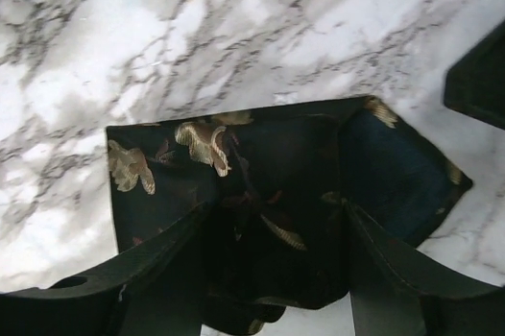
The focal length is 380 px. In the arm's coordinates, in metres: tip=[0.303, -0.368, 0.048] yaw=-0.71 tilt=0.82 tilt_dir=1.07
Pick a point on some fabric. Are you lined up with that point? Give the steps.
Fabric: at (269, 174)
Spot straight below the gripper: (279, 211)
Gap right in the picture ≈ 0.000 m
Gap up in the picture ≈ 0.017 m
Picture right, in the arm's axes = (cos(yaw), sin(yaw)) = (cos(-0.71), sin(-0.71)) = (0.758, -0.652)
Picture up, in the arm's axes = (-sin(yaw), cos(yaw)) = (0.652, 0.758)
Move = gap right × picture right + gap up × picture up = 0.000 × (0.758, -0.652) + 0.017 × (0.652, 0.758) = (0.011, 0.013) m
New position = tip + move = (0.303, -0.368) + (0.011, 0.013) = (0.314, -0.355) m
Length of the move = √(0.011² + 0.013²) = 0.017 m
Lined up (within 0.02 m)? 0.017 < 0.02, so yes
